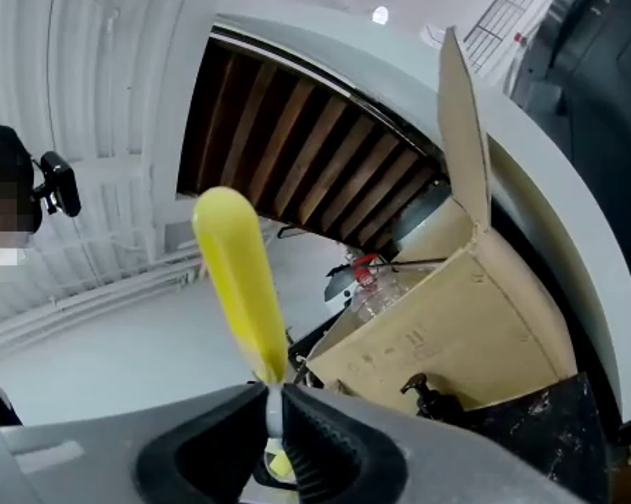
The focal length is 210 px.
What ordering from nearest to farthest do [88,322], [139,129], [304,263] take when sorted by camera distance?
[139,129], [88,322], [304,263]

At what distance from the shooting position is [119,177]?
1132 mm

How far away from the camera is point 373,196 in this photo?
215.1cm

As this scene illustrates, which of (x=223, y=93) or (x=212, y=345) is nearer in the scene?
(x=223, y=93)

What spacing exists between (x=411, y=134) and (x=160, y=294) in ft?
10.606

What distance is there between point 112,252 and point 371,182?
2.723 meters

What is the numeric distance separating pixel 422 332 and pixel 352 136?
5.670ft

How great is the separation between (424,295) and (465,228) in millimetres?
541

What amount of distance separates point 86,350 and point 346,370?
8.728 ft

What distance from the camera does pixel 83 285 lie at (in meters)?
1.499

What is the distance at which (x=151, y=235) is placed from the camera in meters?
1.572

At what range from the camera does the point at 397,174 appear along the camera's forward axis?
1.953 metres

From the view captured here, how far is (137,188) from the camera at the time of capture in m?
1.415

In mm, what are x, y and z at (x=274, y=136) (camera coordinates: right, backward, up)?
(-294, -1582, 916)

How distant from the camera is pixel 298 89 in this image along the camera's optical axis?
1349 millimetres

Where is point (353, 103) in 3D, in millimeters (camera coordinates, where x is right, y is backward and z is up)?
(300, -1424, 1063)

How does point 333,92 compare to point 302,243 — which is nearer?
point 333,92

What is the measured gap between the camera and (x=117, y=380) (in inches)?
52.09

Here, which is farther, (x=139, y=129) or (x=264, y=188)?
(x=264, y=188)

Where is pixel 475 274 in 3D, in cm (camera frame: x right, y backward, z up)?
(21.3, -25.8, -2.4)

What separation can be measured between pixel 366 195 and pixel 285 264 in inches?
66.88

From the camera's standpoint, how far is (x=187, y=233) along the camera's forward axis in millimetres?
2116

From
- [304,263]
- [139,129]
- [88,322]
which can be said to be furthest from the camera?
[304,263]
